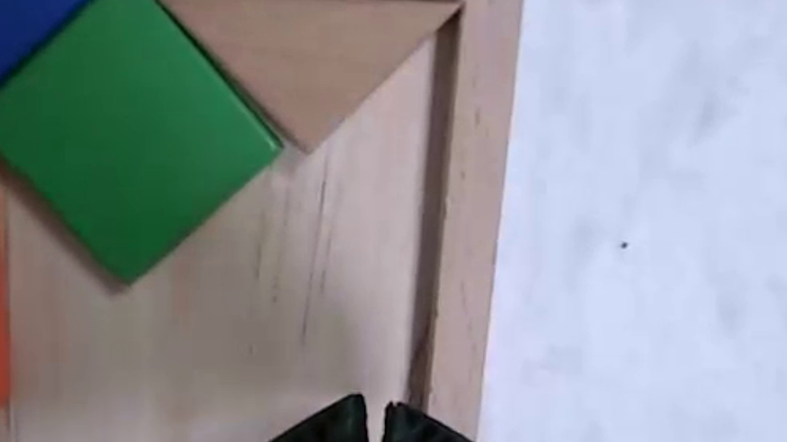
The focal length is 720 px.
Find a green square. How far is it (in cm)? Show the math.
Pixel: (125, 127)
Edge pixels: (49, 202), (205, 58)
Apparent size = √((205 - 49)² + (202 - 58)²) = 212 px
Actual size ≈ 3.5 cm
Depth = focal length × actual size / apparent size = 720 × 3.5 / 212 = 11.9 cm
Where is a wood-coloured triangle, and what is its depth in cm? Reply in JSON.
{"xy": [307, 56], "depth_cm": 11.4}
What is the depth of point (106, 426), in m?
0.136
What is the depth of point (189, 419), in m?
0.137
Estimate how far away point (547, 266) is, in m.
0.132
